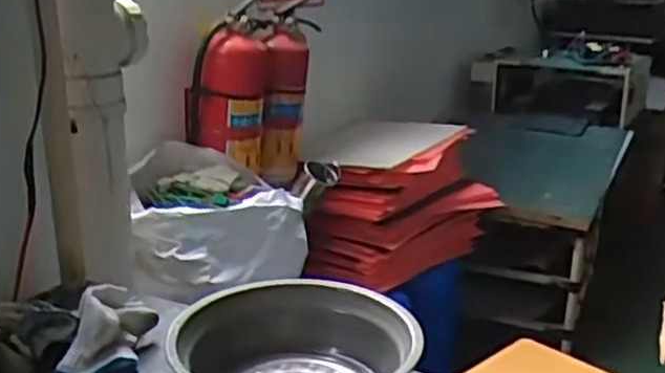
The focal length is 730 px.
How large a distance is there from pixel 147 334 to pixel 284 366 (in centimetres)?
14.5

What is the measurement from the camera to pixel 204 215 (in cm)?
111.3

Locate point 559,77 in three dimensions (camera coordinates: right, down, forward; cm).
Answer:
(80.6, -38.9, 259.1)

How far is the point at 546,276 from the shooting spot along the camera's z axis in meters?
2.094

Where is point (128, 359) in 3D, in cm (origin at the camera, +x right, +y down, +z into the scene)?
(-17.4, 14.8, 61.8)

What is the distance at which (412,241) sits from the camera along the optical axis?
1.813 metres

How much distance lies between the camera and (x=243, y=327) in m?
0.622

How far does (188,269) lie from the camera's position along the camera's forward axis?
43.42 inches

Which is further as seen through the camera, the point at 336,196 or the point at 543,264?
the point at 543,264

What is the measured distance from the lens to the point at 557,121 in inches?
98.86

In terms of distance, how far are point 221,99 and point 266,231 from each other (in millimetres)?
319

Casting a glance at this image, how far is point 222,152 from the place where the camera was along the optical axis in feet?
4.467

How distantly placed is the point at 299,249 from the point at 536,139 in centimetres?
135.3

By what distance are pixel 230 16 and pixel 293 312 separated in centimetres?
80.1

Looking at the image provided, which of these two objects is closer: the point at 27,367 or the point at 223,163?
the point at 27,367

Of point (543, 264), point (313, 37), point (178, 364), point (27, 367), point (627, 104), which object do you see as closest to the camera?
point (178, 364)

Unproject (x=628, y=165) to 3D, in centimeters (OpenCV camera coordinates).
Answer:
(99.7, -7.2, 245.8)

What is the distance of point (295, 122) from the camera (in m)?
1.491

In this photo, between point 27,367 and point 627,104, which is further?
point 627,104

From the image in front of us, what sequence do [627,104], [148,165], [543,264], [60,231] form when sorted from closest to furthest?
[60,231] < [148,165] < [543,264] < [627,104]

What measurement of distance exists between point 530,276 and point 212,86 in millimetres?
1174

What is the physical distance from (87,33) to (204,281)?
0.418 metres

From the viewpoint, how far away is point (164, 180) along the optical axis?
1.272 m
